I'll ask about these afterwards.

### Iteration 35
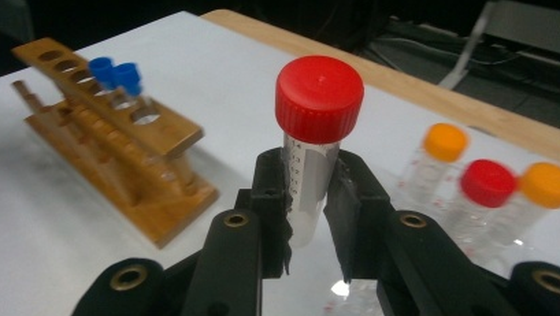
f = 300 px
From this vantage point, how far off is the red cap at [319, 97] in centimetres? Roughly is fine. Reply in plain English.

The depth is 6 centimeters.

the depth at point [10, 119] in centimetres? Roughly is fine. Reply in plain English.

35 centimeters, roughly.

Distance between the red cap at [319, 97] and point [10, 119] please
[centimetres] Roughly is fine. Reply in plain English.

I'd say 44 centimeters.


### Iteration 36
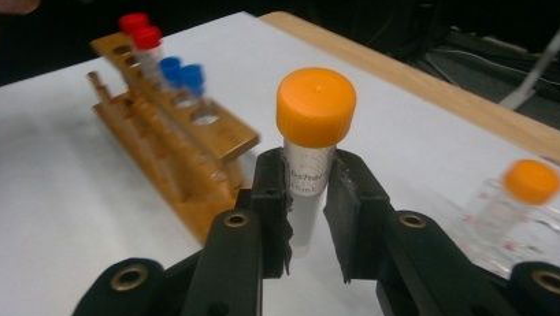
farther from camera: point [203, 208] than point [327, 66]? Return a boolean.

false


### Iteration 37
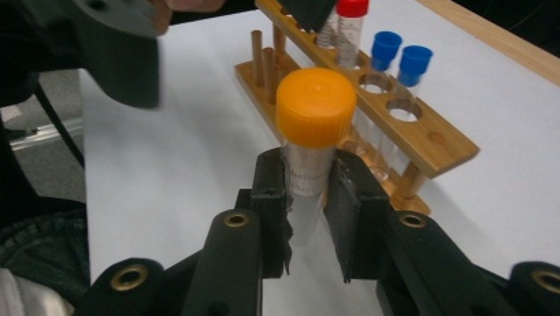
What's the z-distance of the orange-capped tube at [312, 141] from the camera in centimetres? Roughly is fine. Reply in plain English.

Maybe 7 centimeters.


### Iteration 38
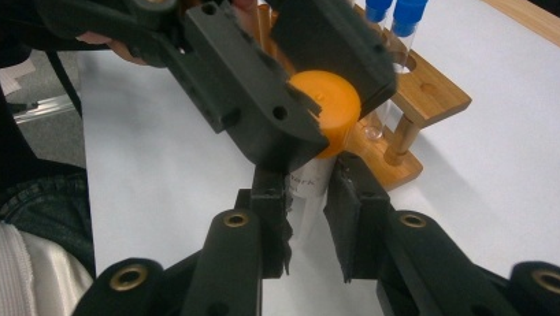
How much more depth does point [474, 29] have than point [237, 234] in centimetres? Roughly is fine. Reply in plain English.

I'd say 29 centimeters.

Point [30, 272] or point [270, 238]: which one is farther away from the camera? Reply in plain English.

Point [30, 272], it's more distant.

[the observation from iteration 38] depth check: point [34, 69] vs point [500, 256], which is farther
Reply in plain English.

Point [34, 69] is farther.

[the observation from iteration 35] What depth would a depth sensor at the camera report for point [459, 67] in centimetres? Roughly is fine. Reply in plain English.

Roughly 148 centimeters.

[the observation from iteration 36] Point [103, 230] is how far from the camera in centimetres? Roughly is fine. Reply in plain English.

About 26 centimeters.

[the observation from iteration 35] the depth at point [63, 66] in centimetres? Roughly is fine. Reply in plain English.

Close to 28 centimeters.

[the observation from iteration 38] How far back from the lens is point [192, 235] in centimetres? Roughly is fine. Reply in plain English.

Estimated at 21 centimeters.

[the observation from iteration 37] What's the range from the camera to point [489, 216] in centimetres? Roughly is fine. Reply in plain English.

About 24 centimeters from the camera.

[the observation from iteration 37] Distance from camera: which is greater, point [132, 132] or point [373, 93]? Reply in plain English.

Probably point [132, 132].

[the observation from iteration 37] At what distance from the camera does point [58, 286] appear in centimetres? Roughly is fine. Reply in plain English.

Depth: 25 centimeters.

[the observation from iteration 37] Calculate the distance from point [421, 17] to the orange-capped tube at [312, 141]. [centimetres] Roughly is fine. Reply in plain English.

Close to 48 centimeters.

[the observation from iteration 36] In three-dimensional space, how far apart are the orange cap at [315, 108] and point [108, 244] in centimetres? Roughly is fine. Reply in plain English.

Looks like 25 centimeters.

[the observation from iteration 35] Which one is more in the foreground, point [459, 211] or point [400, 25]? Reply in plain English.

Point [459, 211] is closer.

